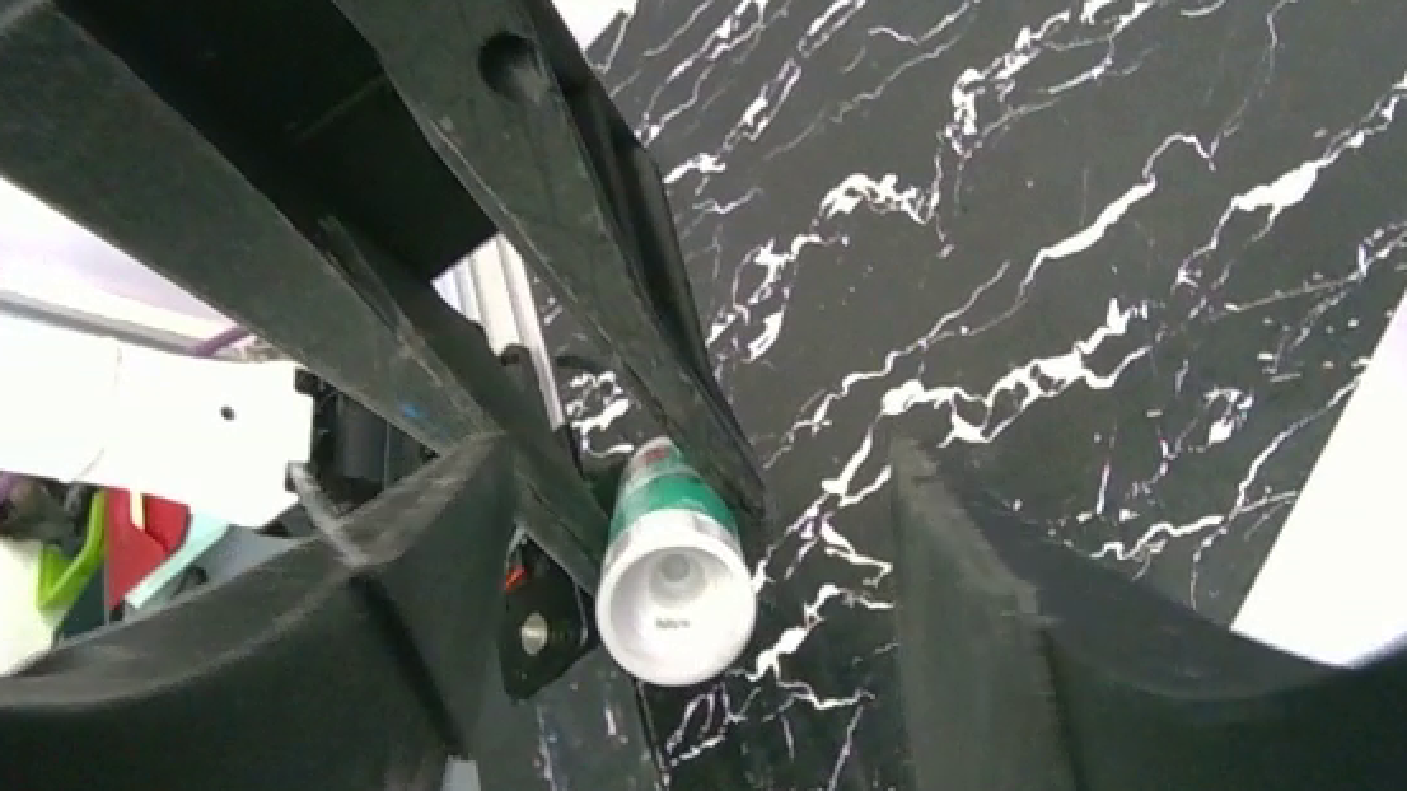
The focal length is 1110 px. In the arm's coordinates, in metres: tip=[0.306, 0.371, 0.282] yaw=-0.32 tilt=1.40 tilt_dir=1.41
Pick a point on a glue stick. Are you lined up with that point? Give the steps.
Glue stick: at (672, 601)
Spot straight below the gripper: (1317, 671)
Gap right in the picture ≈ -0.005 m
Gap up in the picture ≈ -0.019 m (measured in the arm's xy plane; from this camera angle, the point appears above the landing spot)
Picture right, in the arm's axes = (cos(yaw), sin(yaw)) = (cos(-0.32), sin(-0.32)) = (0.949, -0.315)
Picture up, in the arm's axes = (-sin(yaw), cos(yaw)) = (0.315, 0.949)
Move = gap right × picture right + gap up × picture up = -0.005 × (0.949, -0.315) + (-0.019) × (0.315, 0.949) = (-0.011, -0.016) m
Target = tip + move = (0.306, 0.371) + (-0.011, -0.016) = (0.295, 0.355) m
Length of the move = √((-0.011)² + (-0.016)²) = 0.019 m
Lined up (within 0.02 m)? 0.019 < 0.02, so yes
